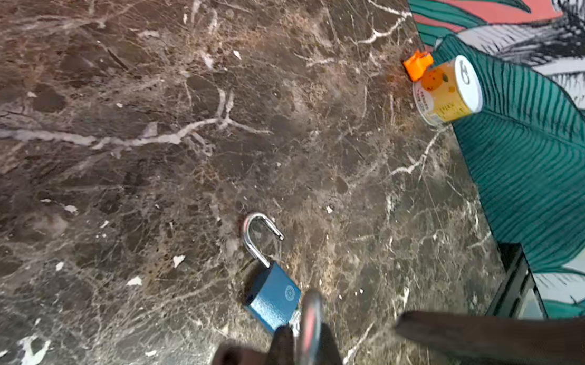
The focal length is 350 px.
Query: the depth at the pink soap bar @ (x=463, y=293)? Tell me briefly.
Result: I don't see the pink soap bar anywhere in the frame.
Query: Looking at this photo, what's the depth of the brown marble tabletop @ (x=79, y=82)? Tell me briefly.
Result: Somewhere near 21.9 cm.
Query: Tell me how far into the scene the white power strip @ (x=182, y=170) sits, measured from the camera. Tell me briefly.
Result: I'd need a view that shows the white power strip, and this one doesn't.
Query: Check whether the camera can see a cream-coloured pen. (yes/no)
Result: No
